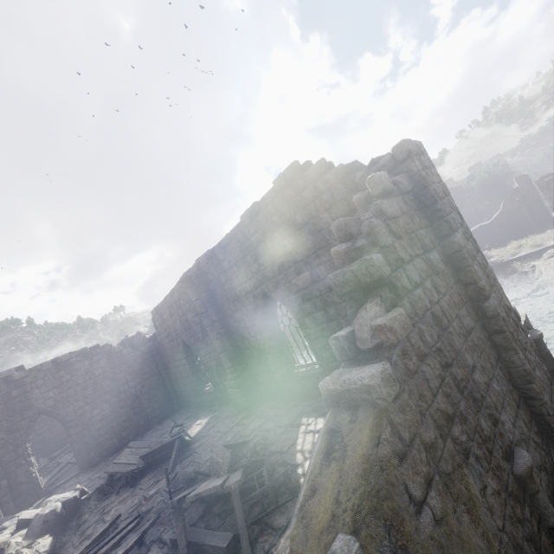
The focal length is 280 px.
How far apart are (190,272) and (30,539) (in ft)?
33.4

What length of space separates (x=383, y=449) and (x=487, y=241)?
43.3m

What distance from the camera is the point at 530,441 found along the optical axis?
4.89 metres

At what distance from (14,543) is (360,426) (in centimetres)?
1254

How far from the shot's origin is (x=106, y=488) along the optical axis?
10594 millimetres

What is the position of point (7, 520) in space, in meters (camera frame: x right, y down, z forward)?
(-10.66, 9.64, 10.95)

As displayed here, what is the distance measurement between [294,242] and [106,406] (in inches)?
660

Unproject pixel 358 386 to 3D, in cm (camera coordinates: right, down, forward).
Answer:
(90, 120, 303)

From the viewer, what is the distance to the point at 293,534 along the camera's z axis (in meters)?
2.42

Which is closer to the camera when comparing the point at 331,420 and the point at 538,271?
the point at 331,420

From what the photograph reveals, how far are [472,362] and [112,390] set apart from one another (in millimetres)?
19851

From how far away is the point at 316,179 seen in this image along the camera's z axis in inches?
298

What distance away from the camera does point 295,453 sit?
7.04 metres

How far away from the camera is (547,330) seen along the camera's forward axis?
17.5 m

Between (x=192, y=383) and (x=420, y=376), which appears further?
(x=192, y=383)

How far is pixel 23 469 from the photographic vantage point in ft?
46.6

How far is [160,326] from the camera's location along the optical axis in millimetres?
17953

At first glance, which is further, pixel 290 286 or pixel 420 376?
pixel 290 286

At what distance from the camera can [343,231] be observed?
4758 mm

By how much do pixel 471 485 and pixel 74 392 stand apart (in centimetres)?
2003

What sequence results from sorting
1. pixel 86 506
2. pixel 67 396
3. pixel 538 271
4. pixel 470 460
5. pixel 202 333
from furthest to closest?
pixel 538 271 > pixel 67 396 > pixel 202 333 > pixel 86 506 > pixel 470 460

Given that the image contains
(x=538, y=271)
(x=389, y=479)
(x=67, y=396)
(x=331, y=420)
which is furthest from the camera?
(x=538, y=271)

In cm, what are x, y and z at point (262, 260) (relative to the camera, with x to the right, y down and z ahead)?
(-51, -57, 981)
